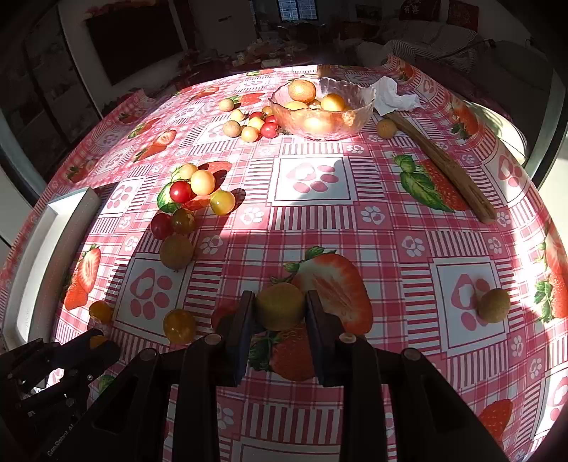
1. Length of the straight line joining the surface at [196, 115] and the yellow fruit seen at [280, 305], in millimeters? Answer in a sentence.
The distance from the surface at [196, 115] to the yellow fruit seen at [280, 305] is 382 millimeters.
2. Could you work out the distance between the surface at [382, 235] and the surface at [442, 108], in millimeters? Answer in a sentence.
The Euclidean distance from the surface at [382, 235] to the surface at [442, 108] measures 284 millimeters.
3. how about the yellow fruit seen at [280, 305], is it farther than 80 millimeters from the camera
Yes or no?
yes
